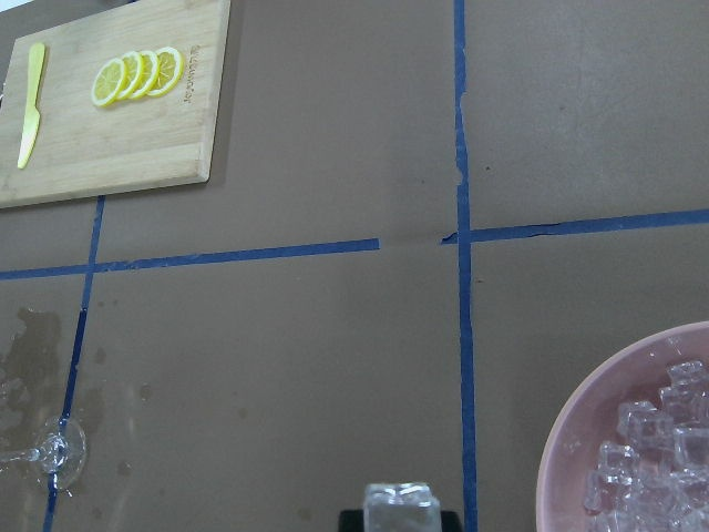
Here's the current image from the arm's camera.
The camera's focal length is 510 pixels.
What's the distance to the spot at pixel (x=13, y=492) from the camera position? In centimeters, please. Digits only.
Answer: 51
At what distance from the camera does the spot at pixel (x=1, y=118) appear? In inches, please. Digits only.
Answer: 25
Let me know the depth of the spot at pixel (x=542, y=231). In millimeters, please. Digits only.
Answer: 397
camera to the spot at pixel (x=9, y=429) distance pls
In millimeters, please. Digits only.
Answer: 532
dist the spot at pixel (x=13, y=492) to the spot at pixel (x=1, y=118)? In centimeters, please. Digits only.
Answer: 45
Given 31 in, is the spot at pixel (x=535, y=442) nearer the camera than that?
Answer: yes
